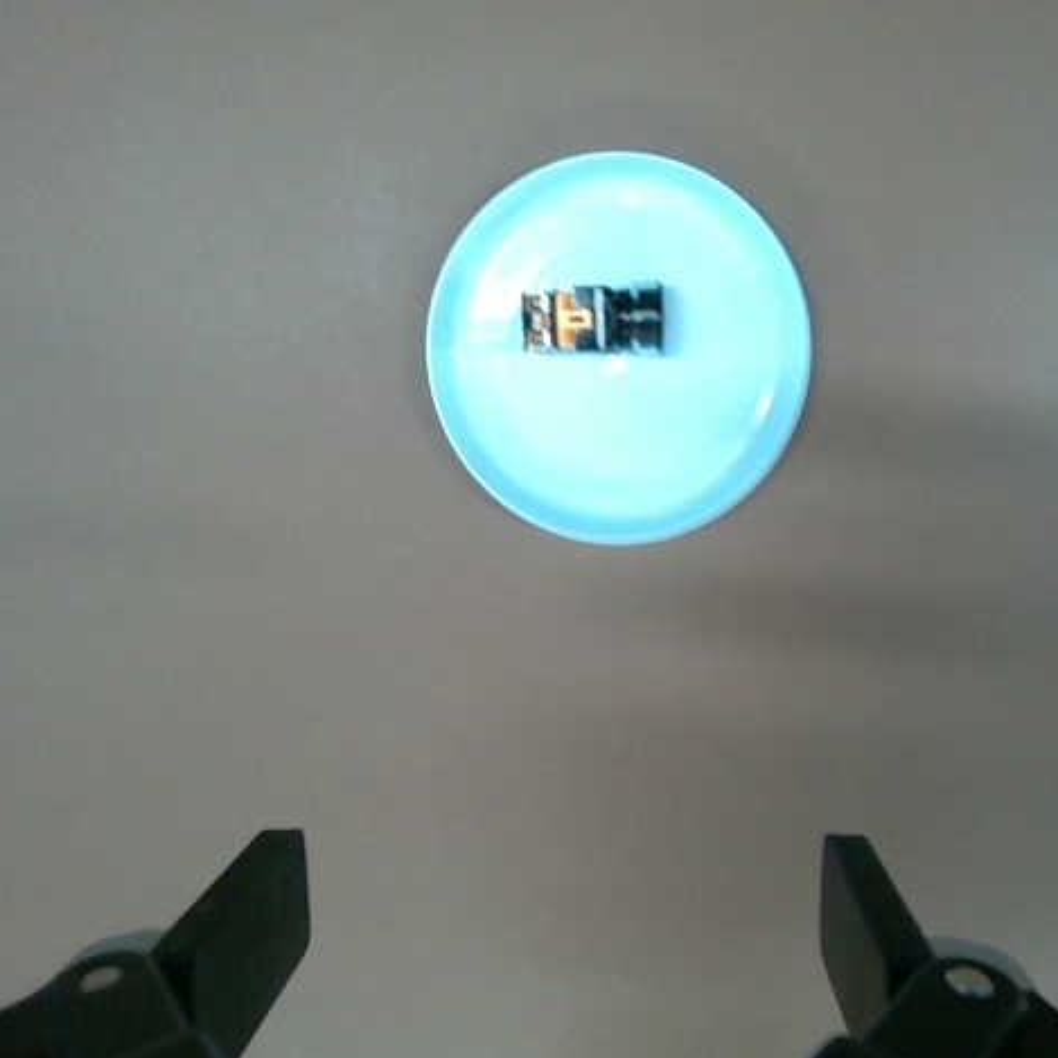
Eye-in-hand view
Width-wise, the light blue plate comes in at 19 centimetres.
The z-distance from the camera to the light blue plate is 45 centimetres.
